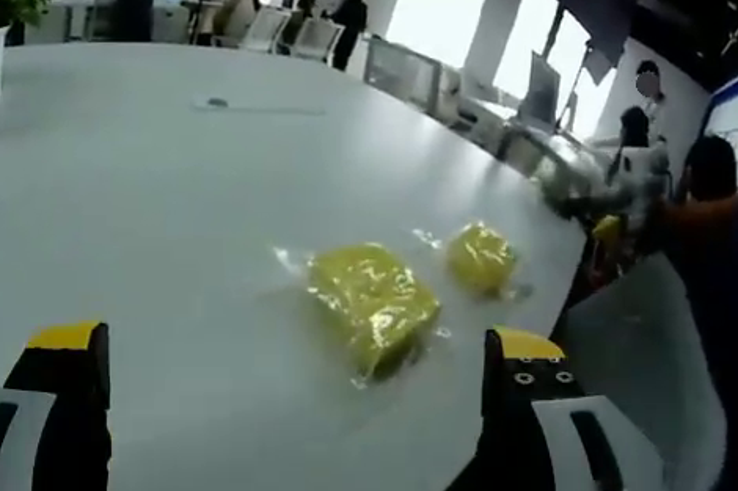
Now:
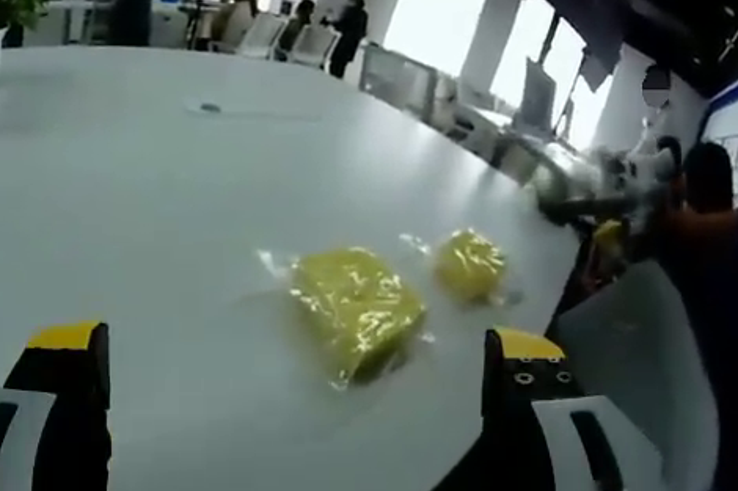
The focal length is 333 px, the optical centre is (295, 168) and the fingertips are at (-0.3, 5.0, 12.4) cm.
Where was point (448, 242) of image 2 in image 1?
[459, 236]
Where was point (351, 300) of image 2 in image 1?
[369, 297]
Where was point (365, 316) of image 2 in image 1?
[381, 312]
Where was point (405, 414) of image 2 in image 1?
[423, 411]
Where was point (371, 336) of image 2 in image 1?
[388, 332]
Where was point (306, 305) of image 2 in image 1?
[324, 302]
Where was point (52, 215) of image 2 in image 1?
[59, 215]
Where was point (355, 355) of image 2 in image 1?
[374, 351]
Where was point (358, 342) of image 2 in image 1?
[376, 339]
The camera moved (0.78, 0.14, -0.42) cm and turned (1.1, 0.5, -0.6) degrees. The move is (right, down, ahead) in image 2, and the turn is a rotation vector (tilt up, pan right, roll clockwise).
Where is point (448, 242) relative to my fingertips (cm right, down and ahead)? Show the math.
In image 1: (459, 236)
Lens distortion: too large to triangulate
Depth: about 32.5 cm
Right of the camera: about 16.4 cm
Down from the camera: about 8.0 cm
From the fingertips = (right, down, depth) - fingertips = (16.4, 8.0, 32.5) - (-0.3, 5.0, 12.4) = (16.7, 3.0, 20.1) cm
Between the fingers? no
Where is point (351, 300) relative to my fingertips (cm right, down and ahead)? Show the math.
In image 1: (369, 297)
Lens distortion: too large to triangulate
Depth: about 21.7 cm
Right of the camera: about 3.9 cm
Down from the camera: about 9.2 cm
From the fingertips = (right, down, depth) - fingertips = (3.9, 9.2, 21.7) - (-0.3, 5.0, 12.4) = (4.2, 4.2, 9.3) cm
Between the fingers? no
